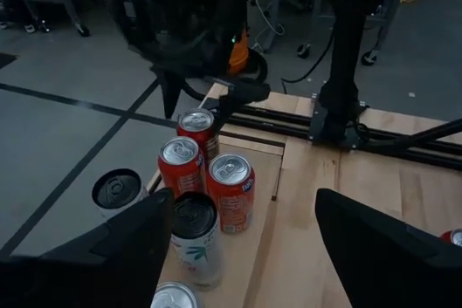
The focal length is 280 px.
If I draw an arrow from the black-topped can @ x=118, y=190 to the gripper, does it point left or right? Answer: Right.
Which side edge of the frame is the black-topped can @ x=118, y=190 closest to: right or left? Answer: Left.
